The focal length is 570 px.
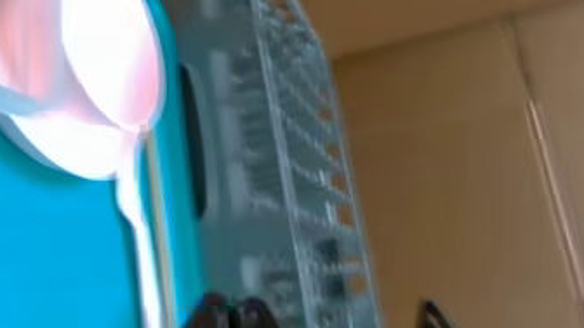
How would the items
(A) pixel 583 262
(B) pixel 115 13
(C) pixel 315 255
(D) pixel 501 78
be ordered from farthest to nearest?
(D) pixel 501 78, (A) pixel 583 262, (C) pixel 315 255, (B) pixel 115 13

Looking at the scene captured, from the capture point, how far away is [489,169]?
1.145 meters

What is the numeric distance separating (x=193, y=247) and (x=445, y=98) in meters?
0.828

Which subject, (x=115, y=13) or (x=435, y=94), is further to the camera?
(x=435, y=94)

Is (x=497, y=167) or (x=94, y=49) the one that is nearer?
(x=94, y=49)

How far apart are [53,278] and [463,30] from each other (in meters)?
1.067

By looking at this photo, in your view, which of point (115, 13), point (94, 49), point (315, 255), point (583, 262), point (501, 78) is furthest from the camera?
point (501, 78)

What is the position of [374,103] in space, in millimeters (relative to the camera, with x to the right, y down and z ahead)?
(172, -131, 1220)

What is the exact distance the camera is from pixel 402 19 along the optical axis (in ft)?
3.616

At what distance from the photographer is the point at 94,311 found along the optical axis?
0.345 m

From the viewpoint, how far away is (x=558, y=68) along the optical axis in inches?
44.81

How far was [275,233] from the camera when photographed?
484mm

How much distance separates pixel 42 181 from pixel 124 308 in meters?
0.112

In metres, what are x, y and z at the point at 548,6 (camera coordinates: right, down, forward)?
(0.509, -0.317, 1.159)

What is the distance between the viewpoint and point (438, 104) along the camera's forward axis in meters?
1.186

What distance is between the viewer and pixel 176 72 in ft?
1.710

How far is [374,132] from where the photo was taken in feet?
3.974

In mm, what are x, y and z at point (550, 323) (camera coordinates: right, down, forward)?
(456, 283, 1080)

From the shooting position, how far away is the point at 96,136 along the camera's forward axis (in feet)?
1.139

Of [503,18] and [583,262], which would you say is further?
[503,18]

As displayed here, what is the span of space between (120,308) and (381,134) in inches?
35.39

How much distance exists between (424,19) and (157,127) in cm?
78.7

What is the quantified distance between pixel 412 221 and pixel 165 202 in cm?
78.4
